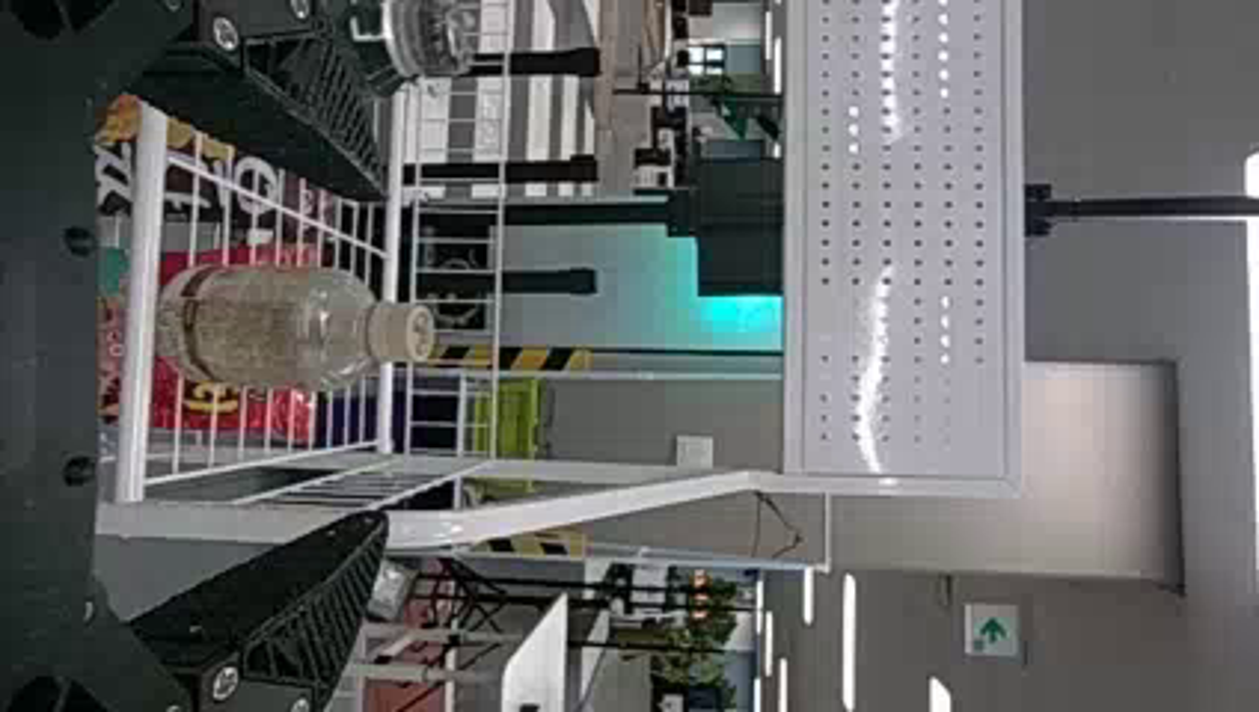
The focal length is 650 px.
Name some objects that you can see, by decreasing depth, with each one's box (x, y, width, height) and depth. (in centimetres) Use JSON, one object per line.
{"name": "green exit sign", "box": [965, 602, 56, 57], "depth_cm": 275.2}
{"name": "green plastic crate", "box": [472, 380, 71, 121], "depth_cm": 188.0}
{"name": "white perforated metal panel", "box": [787, 0, 237, 495], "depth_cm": 53.1}
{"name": "clear plastic bottle", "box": [341, 0, 134, 98], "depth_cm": 33.7}
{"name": "clear plastic bottle", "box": [157, 264, 277, 128], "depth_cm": 30.1}

